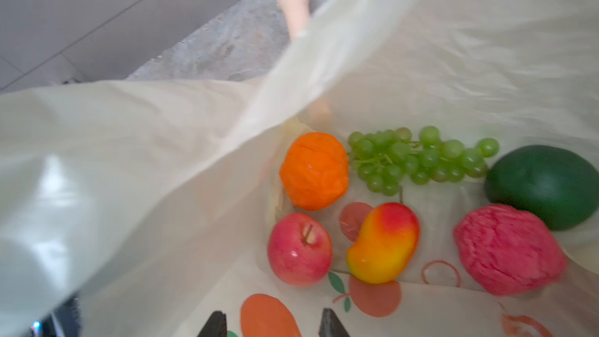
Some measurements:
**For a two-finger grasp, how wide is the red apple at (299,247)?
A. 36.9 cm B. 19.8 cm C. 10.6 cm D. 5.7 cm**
D.

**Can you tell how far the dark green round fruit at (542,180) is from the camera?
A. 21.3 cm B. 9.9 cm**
A.

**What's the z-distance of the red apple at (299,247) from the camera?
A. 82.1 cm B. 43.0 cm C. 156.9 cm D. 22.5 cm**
D.

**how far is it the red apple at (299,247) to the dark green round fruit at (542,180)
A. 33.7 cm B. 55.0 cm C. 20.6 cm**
C.

